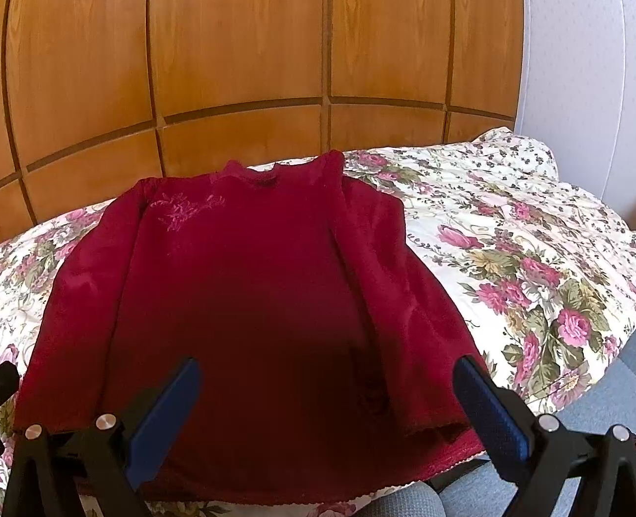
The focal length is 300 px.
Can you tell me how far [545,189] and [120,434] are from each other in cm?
86.5

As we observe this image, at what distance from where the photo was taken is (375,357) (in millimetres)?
214

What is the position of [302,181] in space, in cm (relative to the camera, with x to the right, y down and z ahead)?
(-2.6, -12.8, 49.0)

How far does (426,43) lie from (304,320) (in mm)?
807

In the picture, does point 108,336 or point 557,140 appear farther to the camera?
point 557,140

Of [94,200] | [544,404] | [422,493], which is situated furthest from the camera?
[94,200]

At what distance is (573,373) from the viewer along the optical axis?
0.224 metres

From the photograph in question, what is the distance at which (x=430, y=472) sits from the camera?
0.159 m

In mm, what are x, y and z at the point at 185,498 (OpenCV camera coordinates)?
(-85, 149, 133)

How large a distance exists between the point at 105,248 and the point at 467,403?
39.5 cm

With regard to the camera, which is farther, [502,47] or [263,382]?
[502,47]

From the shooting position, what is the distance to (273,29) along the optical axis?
0.516 meters

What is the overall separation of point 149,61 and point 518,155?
3.199 ft

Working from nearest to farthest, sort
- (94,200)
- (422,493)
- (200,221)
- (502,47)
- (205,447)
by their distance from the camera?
(205,447) < (422,493) < (200,221) < (94,200) < (502,47)

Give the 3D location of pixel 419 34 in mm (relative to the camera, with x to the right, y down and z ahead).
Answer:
(264, -600, 613)

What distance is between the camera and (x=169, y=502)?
0.446 ft

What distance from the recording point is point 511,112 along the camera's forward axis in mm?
853

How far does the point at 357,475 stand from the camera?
0.149 m

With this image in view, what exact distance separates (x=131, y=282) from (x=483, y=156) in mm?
872

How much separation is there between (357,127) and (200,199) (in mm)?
469

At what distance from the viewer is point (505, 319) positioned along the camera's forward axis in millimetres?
259

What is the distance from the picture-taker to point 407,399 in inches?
5.53

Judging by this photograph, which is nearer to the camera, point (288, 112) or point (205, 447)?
point (205, 447)
